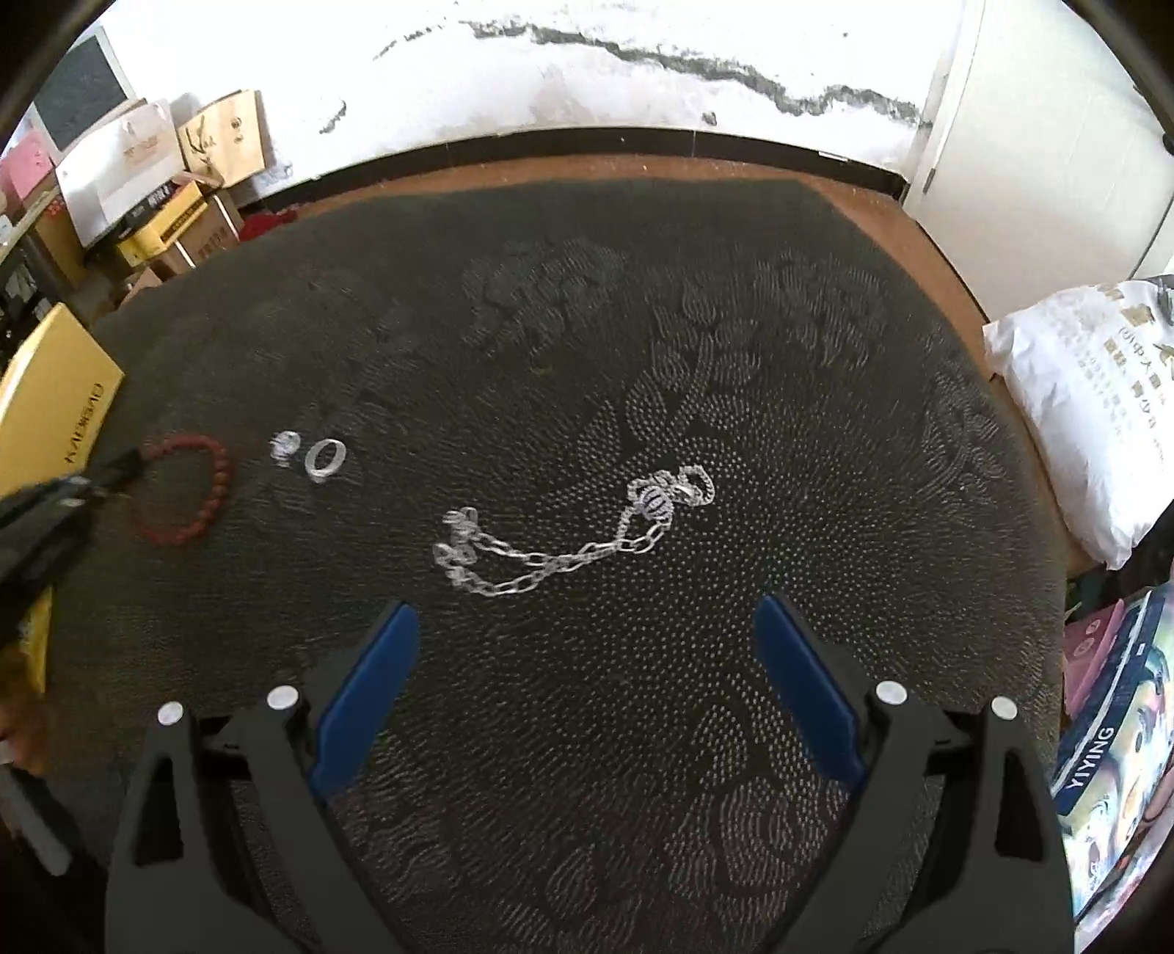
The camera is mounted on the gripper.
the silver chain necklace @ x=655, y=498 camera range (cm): 17
